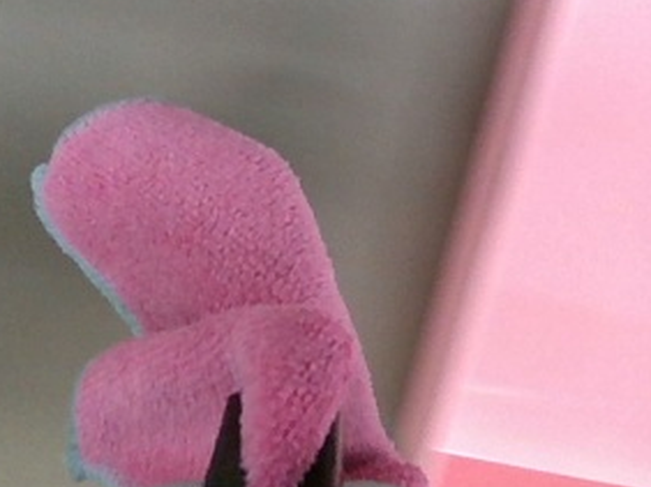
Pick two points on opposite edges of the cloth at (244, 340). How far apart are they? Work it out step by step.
Physical size ≈ 5.5 cm
Opposite edges: (75, 411), (342, 300)
Apparent size = √((342 − 75)² + (411 − 300)²) = 289 px
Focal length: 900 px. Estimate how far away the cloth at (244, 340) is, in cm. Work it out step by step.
Distance from the camera = focal length × physical size / apparent size = 900 × 5.5 / 289 = 17.1 cm
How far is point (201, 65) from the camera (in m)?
0.460
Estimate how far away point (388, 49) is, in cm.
45.9
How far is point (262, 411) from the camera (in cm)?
13.6
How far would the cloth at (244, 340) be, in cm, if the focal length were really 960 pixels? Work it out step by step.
Distance from the camera = focal length × physical size / apparent size = 960 × 5.5 / 289 = 18.3 cm
